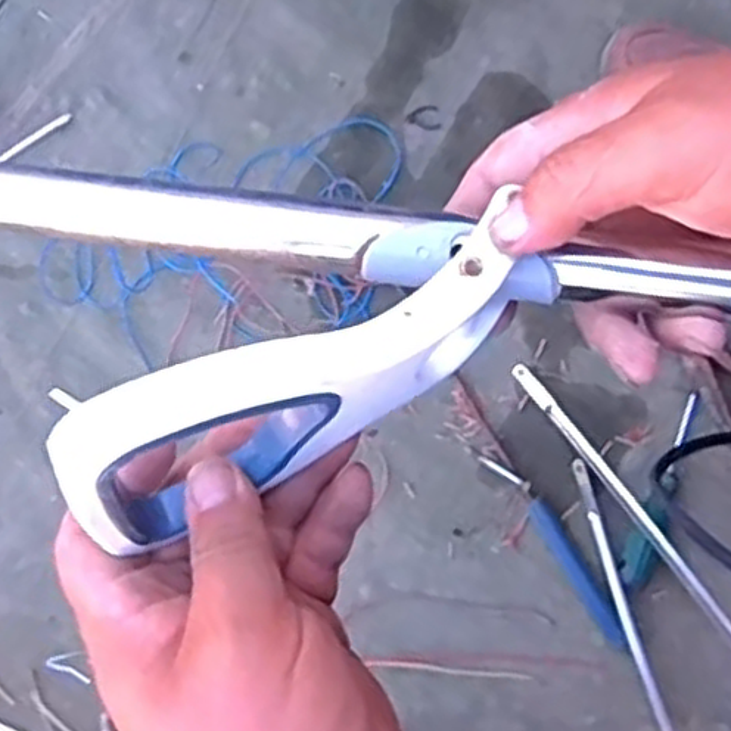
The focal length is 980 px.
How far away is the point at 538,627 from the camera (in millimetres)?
744

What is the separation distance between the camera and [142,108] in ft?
2.55

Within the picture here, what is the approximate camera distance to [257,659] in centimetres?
27.0

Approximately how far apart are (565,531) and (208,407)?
1.745 ft

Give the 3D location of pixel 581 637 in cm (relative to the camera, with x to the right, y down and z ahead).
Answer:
(15.9, 19.9, 74.1)

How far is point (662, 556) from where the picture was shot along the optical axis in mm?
720

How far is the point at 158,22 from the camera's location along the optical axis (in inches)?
30.79

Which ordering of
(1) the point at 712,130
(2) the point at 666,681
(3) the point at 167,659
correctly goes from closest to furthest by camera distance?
(1) the point at 712,130
(3) the point at 167,659
(2) the point at 666,681

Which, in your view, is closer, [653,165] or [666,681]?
[653,165]

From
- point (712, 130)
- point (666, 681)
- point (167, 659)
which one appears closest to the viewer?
point (712, 130)

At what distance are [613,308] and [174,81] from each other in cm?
56.2

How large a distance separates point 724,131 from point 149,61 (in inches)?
24.58

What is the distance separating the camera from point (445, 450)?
75.1cm

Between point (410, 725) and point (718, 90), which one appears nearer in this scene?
point (718, 90)

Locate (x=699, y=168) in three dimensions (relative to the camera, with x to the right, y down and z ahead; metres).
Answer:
(0.088, -0.052, 0.256)

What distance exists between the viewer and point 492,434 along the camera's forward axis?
0.75 metres

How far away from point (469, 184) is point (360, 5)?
1.679 ft

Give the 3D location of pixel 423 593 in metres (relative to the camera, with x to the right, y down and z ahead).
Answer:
(0.043, 0.169, 0.746)

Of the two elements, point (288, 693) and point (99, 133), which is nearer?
point (288, 693)

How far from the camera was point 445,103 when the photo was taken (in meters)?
0.77

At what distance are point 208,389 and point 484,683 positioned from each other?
54.7 cm

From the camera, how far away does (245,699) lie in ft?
0.87

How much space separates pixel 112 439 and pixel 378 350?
0.259ft
